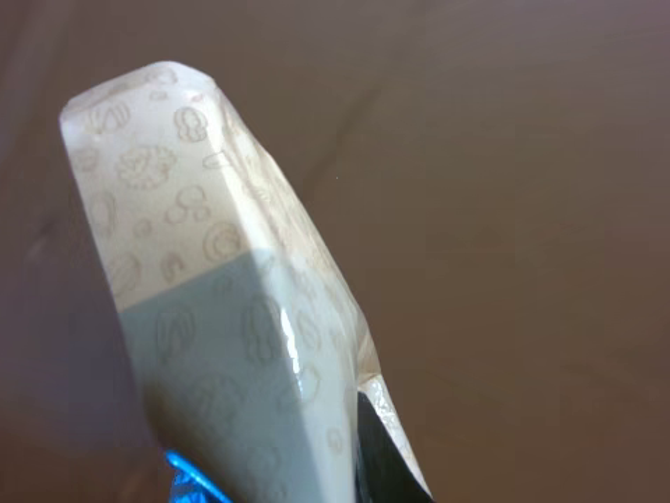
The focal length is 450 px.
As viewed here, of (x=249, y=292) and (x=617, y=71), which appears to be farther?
(x=617, y=71)

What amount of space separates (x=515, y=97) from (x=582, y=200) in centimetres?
6.9

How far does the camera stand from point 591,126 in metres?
0.23

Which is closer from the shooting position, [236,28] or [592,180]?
[236,28]

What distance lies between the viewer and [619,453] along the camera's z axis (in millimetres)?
296

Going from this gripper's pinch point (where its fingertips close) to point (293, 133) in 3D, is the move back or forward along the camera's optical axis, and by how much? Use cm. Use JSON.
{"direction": "forward", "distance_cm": 12.9}

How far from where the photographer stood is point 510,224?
246mm

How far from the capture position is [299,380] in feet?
0.20

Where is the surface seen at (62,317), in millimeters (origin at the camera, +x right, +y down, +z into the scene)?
(-147, 36, 241)

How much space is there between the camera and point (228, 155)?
0.227 ft

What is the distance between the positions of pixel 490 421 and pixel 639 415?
9.9cm

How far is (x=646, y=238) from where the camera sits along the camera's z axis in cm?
25.5

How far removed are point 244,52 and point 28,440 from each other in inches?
9.75

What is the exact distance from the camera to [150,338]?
64 mm

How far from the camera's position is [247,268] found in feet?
0.21

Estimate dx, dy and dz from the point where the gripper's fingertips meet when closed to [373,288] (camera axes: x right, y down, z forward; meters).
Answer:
(0.022, -0.014, 0.156)

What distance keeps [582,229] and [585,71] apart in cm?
8.3

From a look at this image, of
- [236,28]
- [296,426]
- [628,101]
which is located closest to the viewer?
[296,426]

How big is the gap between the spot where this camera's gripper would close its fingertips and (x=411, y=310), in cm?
16.8

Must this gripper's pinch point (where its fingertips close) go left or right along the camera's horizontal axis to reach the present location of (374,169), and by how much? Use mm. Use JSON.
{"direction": "right", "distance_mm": 21}

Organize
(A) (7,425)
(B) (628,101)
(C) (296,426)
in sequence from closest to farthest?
1. (C) (296,426)
2. (B) (628,101)
3. (A) (7,425)

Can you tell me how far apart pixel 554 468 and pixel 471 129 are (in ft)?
0.75

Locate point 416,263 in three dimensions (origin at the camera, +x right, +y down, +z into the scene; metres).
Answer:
(0.045, 0.007, 0.249)

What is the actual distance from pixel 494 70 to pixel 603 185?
0.09m

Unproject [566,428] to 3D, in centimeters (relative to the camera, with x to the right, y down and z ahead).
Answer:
(14.7, 11.3, 28.8)

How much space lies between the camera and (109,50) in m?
0.21

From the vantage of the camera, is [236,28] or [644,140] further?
[644,140]
